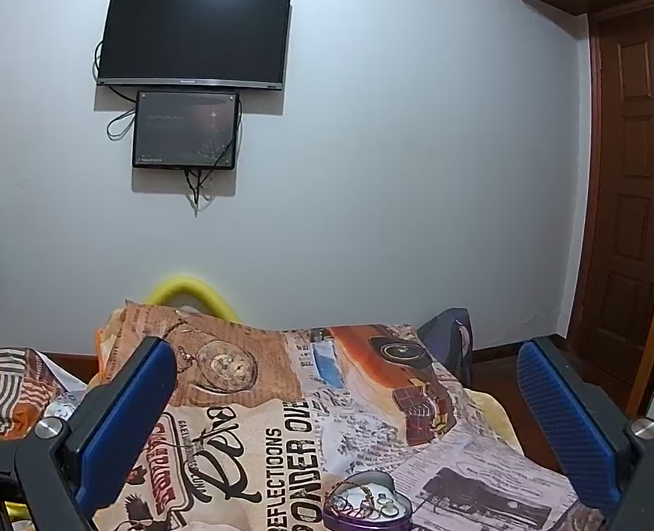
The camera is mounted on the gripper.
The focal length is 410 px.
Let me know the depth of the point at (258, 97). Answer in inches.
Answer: 59.0
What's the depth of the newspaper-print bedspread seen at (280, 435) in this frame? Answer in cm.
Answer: 57.2
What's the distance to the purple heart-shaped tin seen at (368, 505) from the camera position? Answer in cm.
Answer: 42.7
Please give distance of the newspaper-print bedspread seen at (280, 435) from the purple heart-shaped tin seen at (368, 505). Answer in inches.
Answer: 7.4
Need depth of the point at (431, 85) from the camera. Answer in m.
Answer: 1.669
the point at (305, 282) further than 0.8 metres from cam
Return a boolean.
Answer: True
